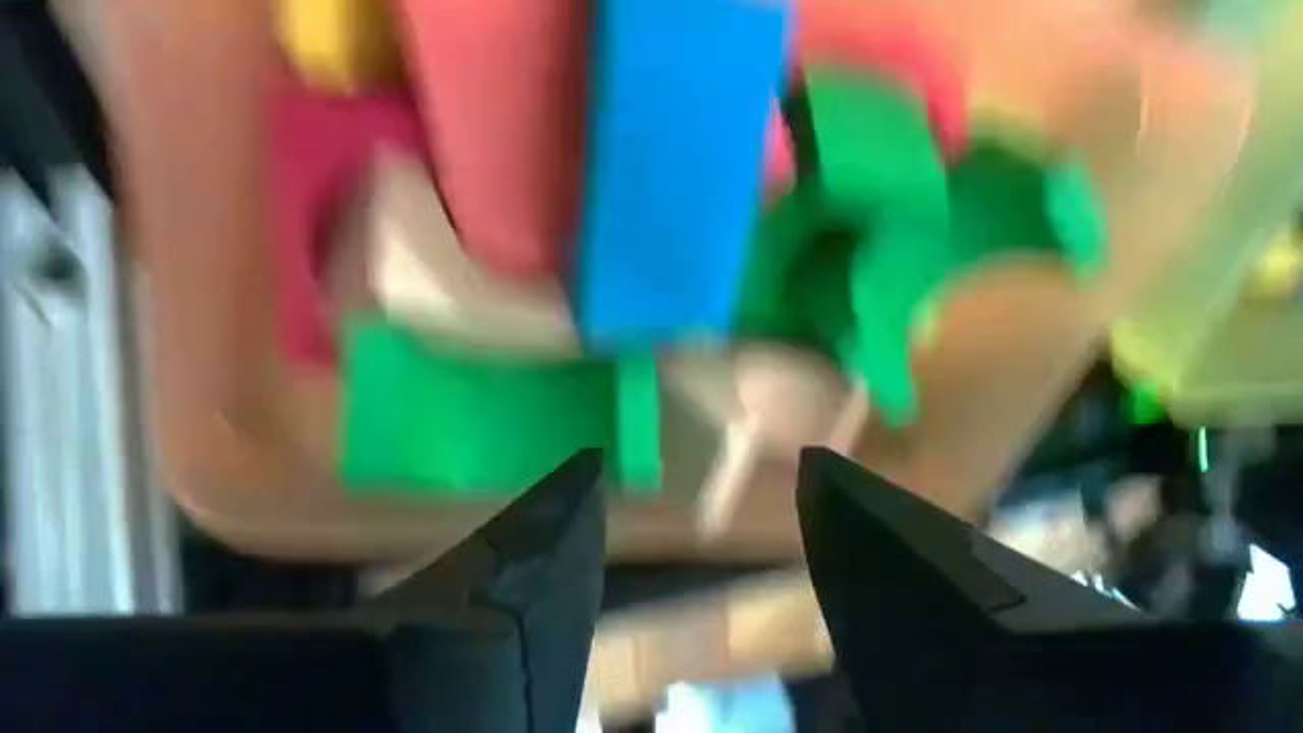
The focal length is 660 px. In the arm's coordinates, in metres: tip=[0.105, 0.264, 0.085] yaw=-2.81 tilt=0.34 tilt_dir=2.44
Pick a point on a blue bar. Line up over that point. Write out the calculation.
Blue bar: at (683, 151)
Where the gripper would land: (673, 366)
Error right in the picture ≈ -0.001 m
Error up in the picture ≈ 0.045 m
Picture right, in the arm's axes = (cos(yaw), sin(yaw)) = (cos(-2.81), sin(-2.81)) = (-0.946, -0.326)
Picture up, in the arm's axes = (-sin(yaw), cos(yaw)) = (0.326, -0.946)
Move = error right · picture right + error up · picture up = -0.001 · (-0.946, -0.326) + 0.045 · (0.326, -0.946) = (0.016, -0.042) m
New position = tip + move = (0.105, 0.264) + (0.016, -0.042) = (0.121, 0.222) m
Distance to move = √(0.016² + (-0.042)²) = 0.045 m
Lined up already (within 0.02 m)? 0.045 ≥ 0.02, so no
